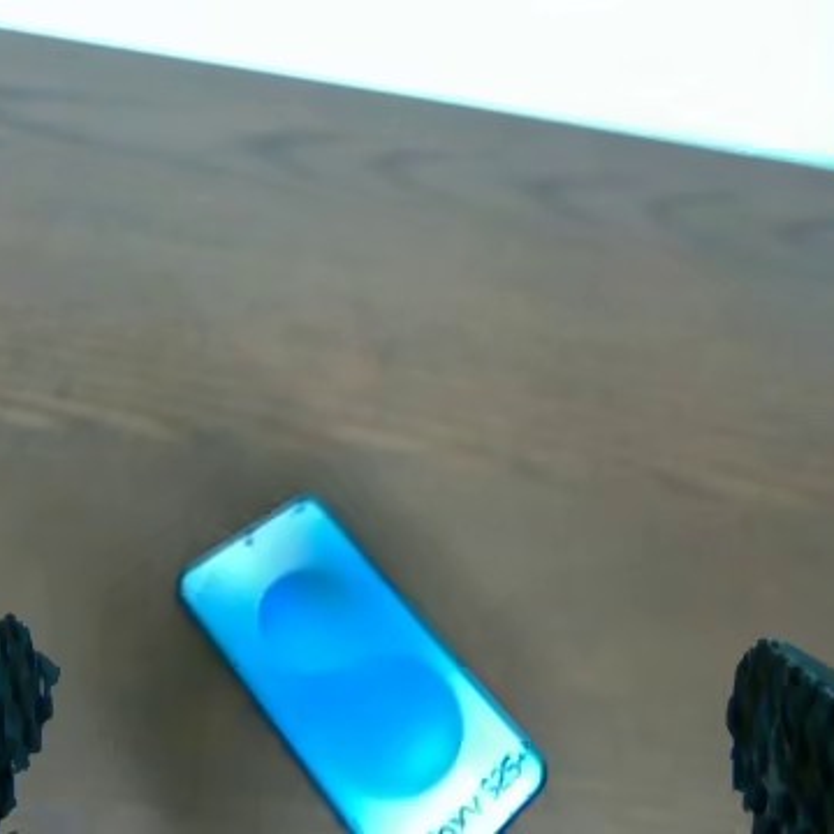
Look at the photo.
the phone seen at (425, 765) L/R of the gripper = right
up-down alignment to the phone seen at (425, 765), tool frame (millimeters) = down by 173
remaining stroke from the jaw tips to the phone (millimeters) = 128
